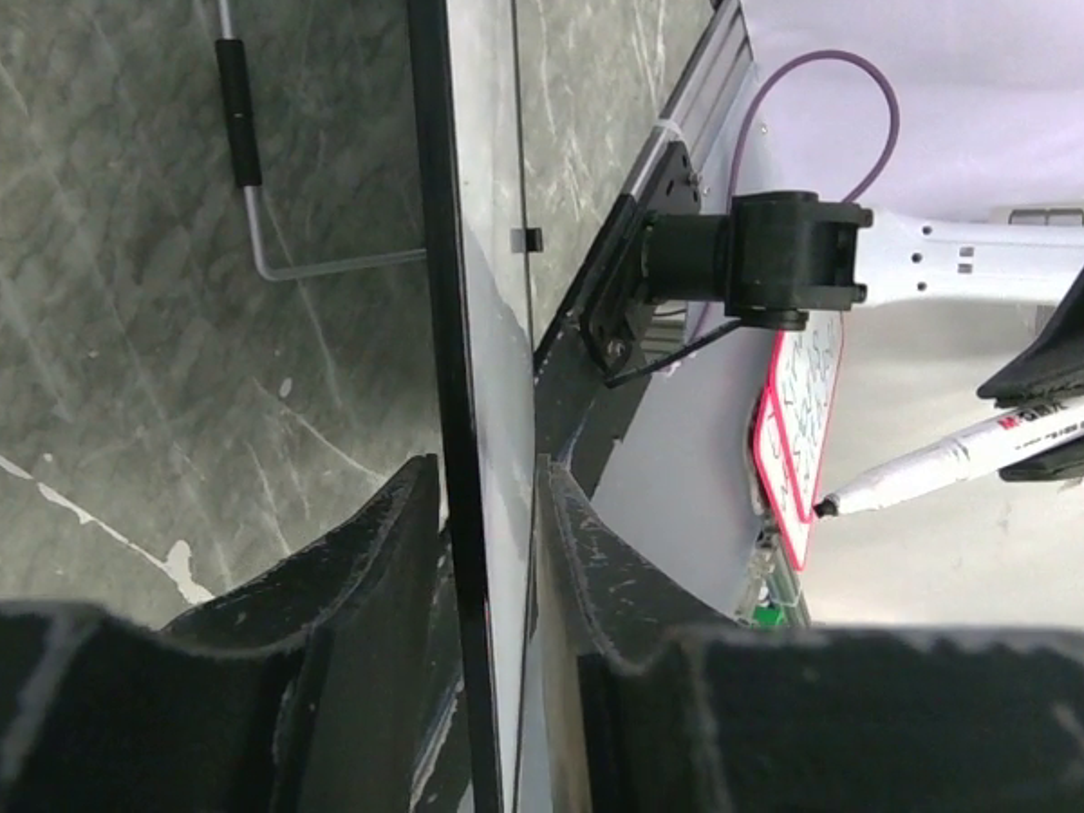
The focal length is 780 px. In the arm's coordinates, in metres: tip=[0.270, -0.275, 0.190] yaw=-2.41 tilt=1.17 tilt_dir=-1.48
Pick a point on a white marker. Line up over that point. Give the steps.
White marker: at (1036, 429)
Spot straight below the gripper: (54, 414)
Error right in the picture ≈ 0.072 m
Error up in the picture ≈ 0.010 m
Picture right, in the arm's axes = (cos(yaw), sin(yaw)) = (cos(-2.41), sin(-2.41)) = (-0.744, -0.668)
Picture up, in the arm's axes = (-sin(yaw), cos(yaw)) = (0.668, -0.744)
Move = error right × picture right + error up × picture up = 0.072 × (-0.744, -0.668) + 0.010 × (0.668, -0.744) = (-0.047, -0.056) m
New position = tip + move = (0.270, -0.275) + (-0.047, -0.056) = (0.223, -0.331) m
Distance to move = √((-0.047)² + (-0.056)²) = 0.073 m
Lined up before the move (within 0.02 m)? 0.073 ≥ 0.02, so no
